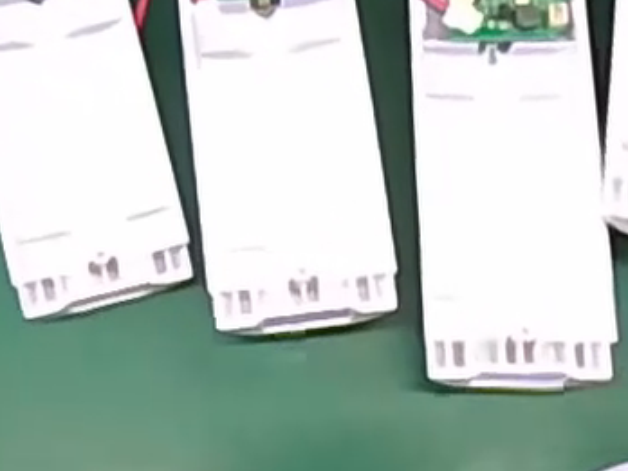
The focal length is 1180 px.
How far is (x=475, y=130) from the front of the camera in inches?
11.10

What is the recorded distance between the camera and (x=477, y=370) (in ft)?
0.880

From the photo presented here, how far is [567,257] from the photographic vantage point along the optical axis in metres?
0.272

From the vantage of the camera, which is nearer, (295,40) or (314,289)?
(314,289)

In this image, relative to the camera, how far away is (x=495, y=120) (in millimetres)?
285

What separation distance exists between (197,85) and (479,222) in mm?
74

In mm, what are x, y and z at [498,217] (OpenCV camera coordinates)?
(42, -4, 274)

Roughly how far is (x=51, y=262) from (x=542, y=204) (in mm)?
117

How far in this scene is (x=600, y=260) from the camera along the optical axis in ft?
0.890

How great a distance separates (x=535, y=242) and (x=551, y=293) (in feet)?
0.039

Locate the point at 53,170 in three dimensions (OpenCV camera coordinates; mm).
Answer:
(-67, -17, 299)

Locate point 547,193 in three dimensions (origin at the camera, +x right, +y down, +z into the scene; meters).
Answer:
(0.054, -0.010, 0.277)

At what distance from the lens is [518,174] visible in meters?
0.279

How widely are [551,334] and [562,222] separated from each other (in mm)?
26

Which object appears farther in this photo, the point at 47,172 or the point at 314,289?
the point at 47,172

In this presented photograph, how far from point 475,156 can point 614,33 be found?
0.043m

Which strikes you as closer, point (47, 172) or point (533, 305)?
point (533, 305)

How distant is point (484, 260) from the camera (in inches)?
10.69

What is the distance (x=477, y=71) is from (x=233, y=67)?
2.35 inches

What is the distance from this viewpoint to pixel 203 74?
28.2cm

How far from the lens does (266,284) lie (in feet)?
0.891
